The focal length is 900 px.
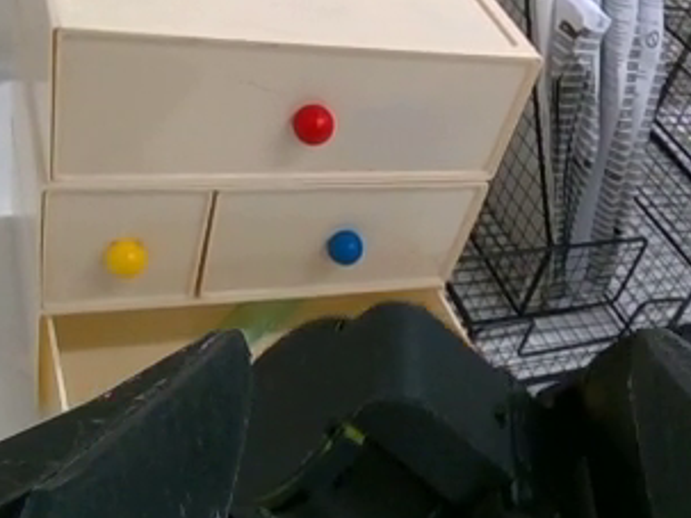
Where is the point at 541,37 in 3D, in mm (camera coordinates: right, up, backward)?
(116, 130, -515)

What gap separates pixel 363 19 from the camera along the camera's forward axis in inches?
16.66

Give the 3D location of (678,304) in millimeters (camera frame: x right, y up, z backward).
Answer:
(274, -38, -706)

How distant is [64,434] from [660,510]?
78mm

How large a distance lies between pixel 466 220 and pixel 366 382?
30.2 cm

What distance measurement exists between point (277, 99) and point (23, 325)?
0.781 feet

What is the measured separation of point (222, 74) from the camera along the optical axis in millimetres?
391

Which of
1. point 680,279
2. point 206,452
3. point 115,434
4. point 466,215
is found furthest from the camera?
point 680,279

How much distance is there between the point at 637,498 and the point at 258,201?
26.8 centimetres

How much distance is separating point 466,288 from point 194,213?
27.6 centimetres

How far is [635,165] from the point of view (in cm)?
58.9

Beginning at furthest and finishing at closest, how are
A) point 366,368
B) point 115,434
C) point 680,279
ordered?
1. point 680,279
2. point 366,368
3. point 115,434

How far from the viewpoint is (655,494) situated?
124mm

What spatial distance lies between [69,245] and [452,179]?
0.634 feet

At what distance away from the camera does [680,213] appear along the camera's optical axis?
0.812 meters

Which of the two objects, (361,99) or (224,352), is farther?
(361,99)

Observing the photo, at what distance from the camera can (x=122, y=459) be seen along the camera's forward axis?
101mm

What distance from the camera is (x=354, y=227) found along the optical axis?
484 millimetres

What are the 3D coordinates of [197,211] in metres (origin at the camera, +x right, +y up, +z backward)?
(-0.070, 0.023, -0.443)

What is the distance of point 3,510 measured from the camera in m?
0.080

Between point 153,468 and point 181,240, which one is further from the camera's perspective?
point 181,240

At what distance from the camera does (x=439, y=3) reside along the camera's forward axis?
0.457m

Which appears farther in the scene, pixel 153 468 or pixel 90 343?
pixel 90 343
